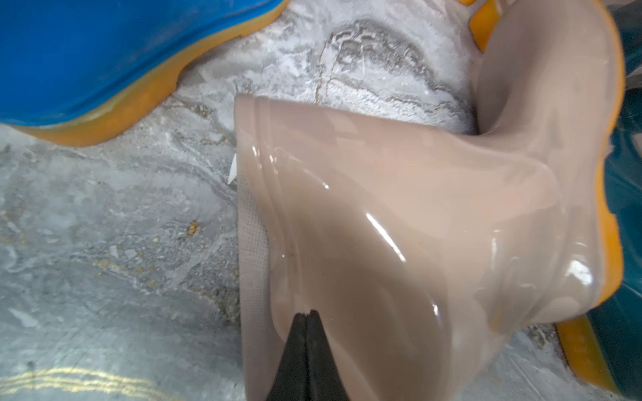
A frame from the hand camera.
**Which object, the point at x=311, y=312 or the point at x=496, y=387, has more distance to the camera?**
The point at x=496, y=387.

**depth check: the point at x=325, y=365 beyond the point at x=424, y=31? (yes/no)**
No.

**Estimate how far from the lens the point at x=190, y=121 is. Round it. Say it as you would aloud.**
Fourteen centimetres.

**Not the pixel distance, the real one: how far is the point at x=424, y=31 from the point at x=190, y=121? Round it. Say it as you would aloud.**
Twenty-five centimetres.

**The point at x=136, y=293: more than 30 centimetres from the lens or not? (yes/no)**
No.

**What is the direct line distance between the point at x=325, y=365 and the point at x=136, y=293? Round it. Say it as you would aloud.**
Ten centimetres.

